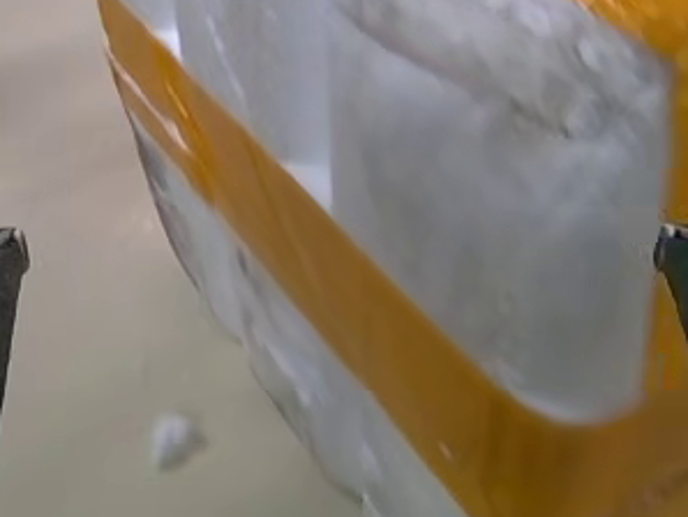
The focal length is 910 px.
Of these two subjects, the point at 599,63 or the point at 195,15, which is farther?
the point at 195,15

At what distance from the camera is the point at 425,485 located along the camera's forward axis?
8.57 inches

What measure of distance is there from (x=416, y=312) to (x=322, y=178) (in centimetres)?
3.8

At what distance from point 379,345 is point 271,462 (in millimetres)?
116

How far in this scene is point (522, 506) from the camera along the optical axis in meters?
0.177

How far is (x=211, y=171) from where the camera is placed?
0.270m

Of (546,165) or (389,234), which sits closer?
(546,165)

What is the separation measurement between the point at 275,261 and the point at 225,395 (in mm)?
95

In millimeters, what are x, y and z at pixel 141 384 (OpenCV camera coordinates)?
(-74, 46, 331)

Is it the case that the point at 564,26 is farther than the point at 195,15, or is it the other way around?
the point at 195,15

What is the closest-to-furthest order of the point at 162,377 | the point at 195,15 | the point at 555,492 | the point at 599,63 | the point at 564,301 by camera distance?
the point at 599,63 → the point at 564,301 → the point at 555,492 → the point at 195,15 → the point at 162,377

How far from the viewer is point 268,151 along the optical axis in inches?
8.73

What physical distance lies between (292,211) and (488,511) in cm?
8.1

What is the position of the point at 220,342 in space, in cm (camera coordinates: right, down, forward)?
(-4.7, 3.2, 34.7)

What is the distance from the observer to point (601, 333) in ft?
0.461

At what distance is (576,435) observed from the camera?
0.519 ft

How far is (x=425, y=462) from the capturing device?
210mm

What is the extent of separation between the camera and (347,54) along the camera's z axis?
167 millimetres

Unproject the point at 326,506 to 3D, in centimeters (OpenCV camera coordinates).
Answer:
(-0.6, 7.8, 29.4)

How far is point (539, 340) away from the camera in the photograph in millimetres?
148

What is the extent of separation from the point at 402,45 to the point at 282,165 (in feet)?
0.238

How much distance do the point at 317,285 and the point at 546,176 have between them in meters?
0.105

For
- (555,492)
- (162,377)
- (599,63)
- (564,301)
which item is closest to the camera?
(599,63)
